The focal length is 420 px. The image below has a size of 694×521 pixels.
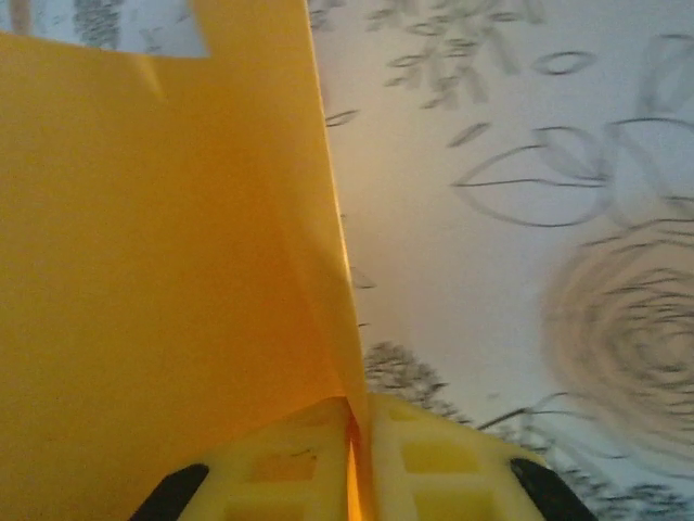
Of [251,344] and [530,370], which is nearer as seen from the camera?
[530,370]

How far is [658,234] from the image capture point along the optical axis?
0.207ft

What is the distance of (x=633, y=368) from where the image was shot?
6.8cm

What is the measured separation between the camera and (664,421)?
0.220ft

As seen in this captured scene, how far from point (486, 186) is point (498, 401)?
4.3cm

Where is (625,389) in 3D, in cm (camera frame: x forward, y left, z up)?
(7.0, -4.6, -2.1)

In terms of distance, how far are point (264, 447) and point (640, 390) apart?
0.206 ft

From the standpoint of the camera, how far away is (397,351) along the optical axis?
100 millimetres

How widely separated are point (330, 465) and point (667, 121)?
0.071 meters

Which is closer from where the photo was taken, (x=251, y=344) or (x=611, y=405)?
(x=611, y=405)

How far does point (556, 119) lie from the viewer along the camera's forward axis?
7.0cm

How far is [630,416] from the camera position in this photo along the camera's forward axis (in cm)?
7.0

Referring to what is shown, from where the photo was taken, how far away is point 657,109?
0.061m

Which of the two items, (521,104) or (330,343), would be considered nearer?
(521,104)

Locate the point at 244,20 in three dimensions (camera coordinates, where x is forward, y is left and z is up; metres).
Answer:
(0.114, 0.029, 0.066)

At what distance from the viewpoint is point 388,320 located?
101mm

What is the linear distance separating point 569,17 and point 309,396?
0.106 meters

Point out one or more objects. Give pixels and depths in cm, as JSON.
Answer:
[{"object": "paper plane", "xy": [164, 272], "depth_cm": 13.7}]
